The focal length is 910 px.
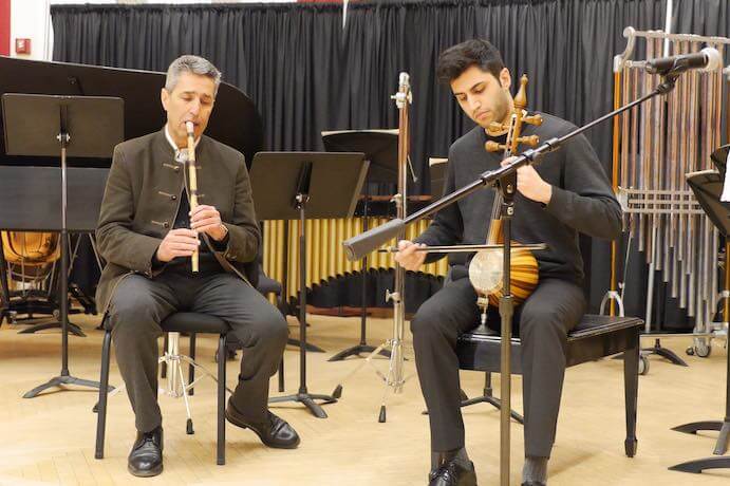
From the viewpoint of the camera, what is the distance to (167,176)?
11.9ft

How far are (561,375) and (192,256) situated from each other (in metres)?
1.43

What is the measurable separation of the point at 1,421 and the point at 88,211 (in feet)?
4.50

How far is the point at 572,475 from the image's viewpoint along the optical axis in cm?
326

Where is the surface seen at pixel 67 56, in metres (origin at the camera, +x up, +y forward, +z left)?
(1.70, 8.28, 2.71)

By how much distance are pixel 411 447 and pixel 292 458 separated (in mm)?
508

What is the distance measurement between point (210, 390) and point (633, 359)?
2237 millimetres

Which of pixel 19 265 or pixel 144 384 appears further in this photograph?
pixel 19 265

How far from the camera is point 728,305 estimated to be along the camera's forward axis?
581 cm

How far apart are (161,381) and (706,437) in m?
2.78

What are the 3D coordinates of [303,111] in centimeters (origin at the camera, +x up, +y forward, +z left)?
(117, 810, 55)

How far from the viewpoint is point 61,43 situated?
8281 millimetres

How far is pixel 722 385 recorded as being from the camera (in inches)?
201

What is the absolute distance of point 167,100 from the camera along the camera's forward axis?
3.65m

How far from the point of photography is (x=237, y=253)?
355 centimetres

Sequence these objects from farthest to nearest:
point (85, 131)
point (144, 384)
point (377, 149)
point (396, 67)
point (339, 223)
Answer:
point (396, 67) → point (339, 223) → point (377, 149) → point (85, 131) → point (144, 384)

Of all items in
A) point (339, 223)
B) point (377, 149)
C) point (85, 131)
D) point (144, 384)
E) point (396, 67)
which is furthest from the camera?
point (396, 67)

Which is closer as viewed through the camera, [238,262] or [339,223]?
[238,262]

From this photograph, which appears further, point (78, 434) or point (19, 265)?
point (19, 265)

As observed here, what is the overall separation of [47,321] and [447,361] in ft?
16.1

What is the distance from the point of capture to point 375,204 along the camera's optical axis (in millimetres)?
7129

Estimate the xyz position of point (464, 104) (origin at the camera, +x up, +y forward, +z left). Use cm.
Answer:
(50, 329, -36)

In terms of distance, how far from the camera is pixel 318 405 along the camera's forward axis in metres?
4.36
